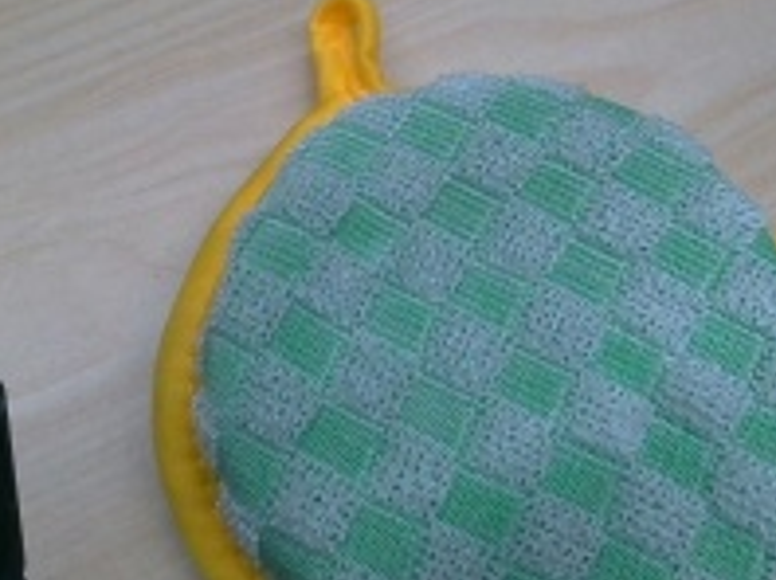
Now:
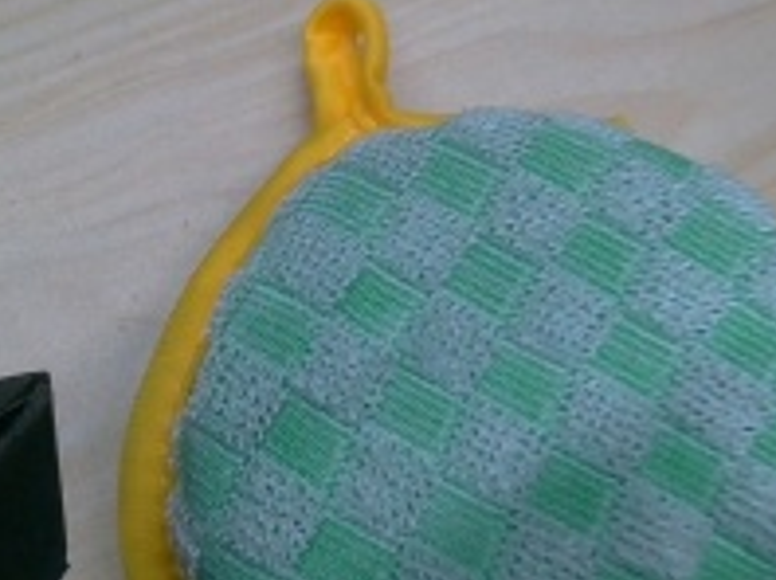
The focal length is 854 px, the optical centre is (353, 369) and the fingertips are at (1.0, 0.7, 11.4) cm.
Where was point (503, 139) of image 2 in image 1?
[473, 97]
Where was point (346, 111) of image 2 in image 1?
[345, 87]
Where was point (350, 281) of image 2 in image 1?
[343, 213]
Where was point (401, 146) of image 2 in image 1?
[386, 106]
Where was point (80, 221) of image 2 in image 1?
[121, 188]
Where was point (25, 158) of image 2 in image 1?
[74, 137]
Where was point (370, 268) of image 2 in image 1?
[360, 203]
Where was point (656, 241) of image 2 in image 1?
[604, 175]
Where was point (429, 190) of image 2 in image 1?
[409, 139]
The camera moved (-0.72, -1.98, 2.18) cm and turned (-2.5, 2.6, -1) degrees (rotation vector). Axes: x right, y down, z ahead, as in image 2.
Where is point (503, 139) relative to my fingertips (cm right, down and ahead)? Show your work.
In image 1: (473, 97)
Lens distortion: small
With the camera's turn undone = (473, 97) rotated by (2.5, -2.6, 1) degrees = (440, 59)
Parallax in y = 59 - 139 = -80 px
Pixels from centre = 59 - 369 = -310 px
Depth = (focal length · move down - pixels from centre · move ahead) / parallax = (854 · (-1.98) - (-310) · 2.18) / (-80) = (-1690.92 - (-675.8)) / (-80) = -1015.12 / (-80) = 12.7 cm
Right of the camera = (x - centre x) · depth / focal length = (503 - 353) · 12.7 / 854 = 2.2 cm
Down from the camera = (y - centre y) · depth / focal length = (139 - 369) · 12.7 / 854 = -3.4 cm
Offset = (right, down, depth) - fingertips = (2.2, -3.4, 12.7) - (1.0, 0.7, 11.4) = (1.2, -4.1, 1.3) cm
Between the fingers? no
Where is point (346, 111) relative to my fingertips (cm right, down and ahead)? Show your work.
In image 1: (345, 87)
Lens distortion: small
With the camera's turn undone = (345, 87) rotated by (2.5, -2.6, 1) degrees = (311, 44)
Parallax in y = 44 - 111 = -67 px
Pixels from centre = 44 - 369 = -325 px
Depth = (focal length · move down - pixels from centre · move ahead) / parallax = (854 · (-1.98) - (-325) · 2.18) / (-67) = (-1690.92 - (-708.5)) / (-67) = -982.42 / (-67) = 14.7 cm
Right of the camera = (x - centre x) · depth / focal length = (346 - 353) · 14.7 / 854 = -0.1 cm
Down from the camera = (y - centre y) · depth / focal length = (111 - 369) · 14.7 / 854 = -4.4 cm
Offset = (right, down, depth) - fingertips = (-0.1, -4.4, 14.7) - (1.0, 0.7, 11.4) = (-1.1, -5.1, 3.3) cm
Between the fingers? no
